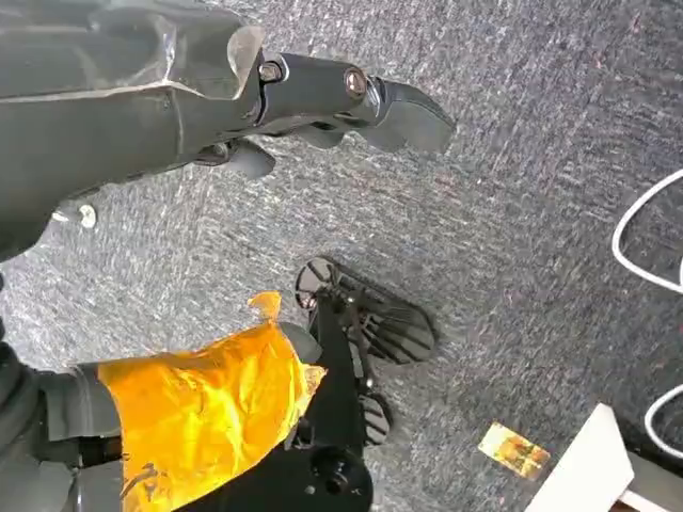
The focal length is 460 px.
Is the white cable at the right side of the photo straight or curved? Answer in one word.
Curved
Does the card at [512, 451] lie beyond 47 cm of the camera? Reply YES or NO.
YES
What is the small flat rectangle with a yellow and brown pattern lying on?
It is lying on the grey carpet.
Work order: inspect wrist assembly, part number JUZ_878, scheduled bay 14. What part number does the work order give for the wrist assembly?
JUZ_878
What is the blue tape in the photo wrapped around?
The tape is orange, not blue; it's around a dark robot limb.
